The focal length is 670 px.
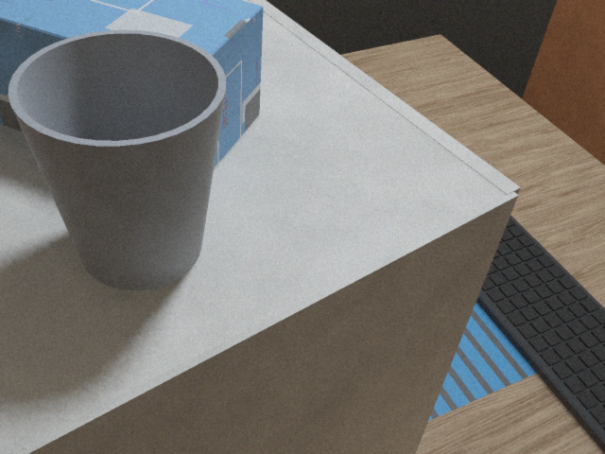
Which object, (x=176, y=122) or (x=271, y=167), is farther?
(x=271, y=167)

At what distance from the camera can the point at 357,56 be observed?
1.189m

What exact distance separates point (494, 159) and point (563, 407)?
41.7 centimetres

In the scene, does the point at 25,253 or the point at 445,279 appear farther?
the point at 445,279

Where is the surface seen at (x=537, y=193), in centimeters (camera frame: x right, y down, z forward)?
(33.4, -4.8, 95.2)

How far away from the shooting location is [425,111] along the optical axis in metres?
1.081

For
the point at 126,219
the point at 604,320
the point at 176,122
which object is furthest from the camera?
the point at 604,320

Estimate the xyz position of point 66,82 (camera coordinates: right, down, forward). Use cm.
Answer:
(-9.9, -6.0, 28.1)

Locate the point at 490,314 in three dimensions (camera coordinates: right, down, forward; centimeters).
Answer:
(21.7, 10.1, 77.6)

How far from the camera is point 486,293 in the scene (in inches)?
31.02

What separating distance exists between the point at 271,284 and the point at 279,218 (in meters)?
0.044

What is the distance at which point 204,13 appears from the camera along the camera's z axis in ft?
1.122

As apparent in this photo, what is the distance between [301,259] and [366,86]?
16.1cm

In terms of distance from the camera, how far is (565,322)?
2.504 feet

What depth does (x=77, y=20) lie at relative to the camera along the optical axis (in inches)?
12.90

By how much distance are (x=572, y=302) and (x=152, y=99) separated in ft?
2.083

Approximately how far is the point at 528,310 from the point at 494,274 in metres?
0.061

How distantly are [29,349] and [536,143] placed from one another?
0.919 meters

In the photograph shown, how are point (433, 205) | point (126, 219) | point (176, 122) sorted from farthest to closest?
point (433, 205)
point (176, 122)
point (126, 219)

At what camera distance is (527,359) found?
2.411ft

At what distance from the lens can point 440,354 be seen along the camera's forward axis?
0.452 meters

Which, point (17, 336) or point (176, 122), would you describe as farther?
point (176, 122)

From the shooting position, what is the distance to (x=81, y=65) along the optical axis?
28.3cm
